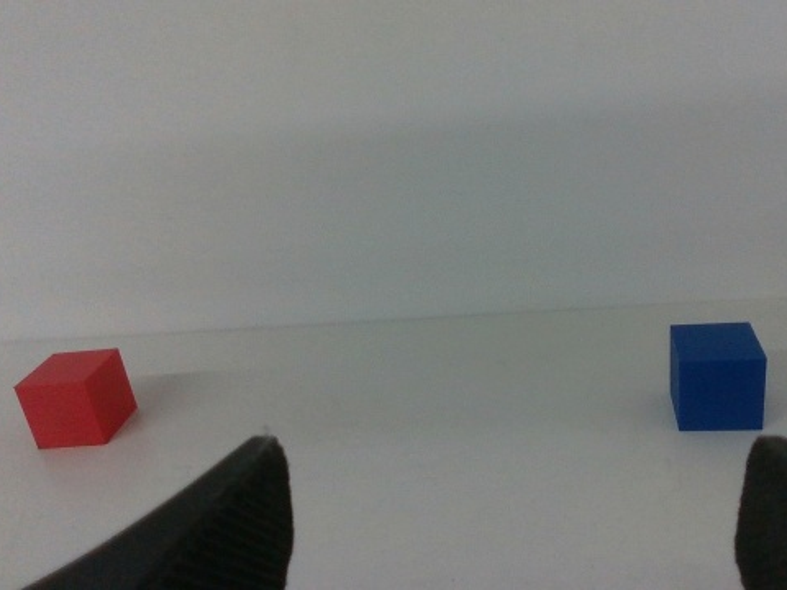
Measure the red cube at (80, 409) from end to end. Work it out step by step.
Physical size ≈ 7.3 cm
Endpoints: (61, 353), (93, 446)
Size in pixels = sqrt((93 - 61)^2 + (446 - 353)^2) = 98 px
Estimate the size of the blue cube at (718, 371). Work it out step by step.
Physical size ≈ 6.7 cm
Endpoints: (718, 323), (718, 430)
Size in pixels = 430 - 323 = 107 px
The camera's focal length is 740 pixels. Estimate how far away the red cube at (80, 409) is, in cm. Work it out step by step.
Distance = focal length * physical size / size in pixels = 740 * 7.3 / 98 = 55.1 cm
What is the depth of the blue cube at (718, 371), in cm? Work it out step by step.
Distance = focal length * physical size / size in pixels = 740 * 6.7 / 107 = 46.3 cm
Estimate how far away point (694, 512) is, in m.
0.403
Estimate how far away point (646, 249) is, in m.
0.631
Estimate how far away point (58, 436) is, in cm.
51.6
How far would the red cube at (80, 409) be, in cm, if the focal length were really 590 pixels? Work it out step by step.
Distance = focal length * physical size / size in pixels = 590 * 7.3 / 98 = 43.9 cm
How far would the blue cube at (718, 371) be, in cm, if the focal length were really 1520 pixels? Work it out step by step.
Distance = focal length * physical size / size in pixels = 1520 * 6.7 / 107 = 95.2 cm
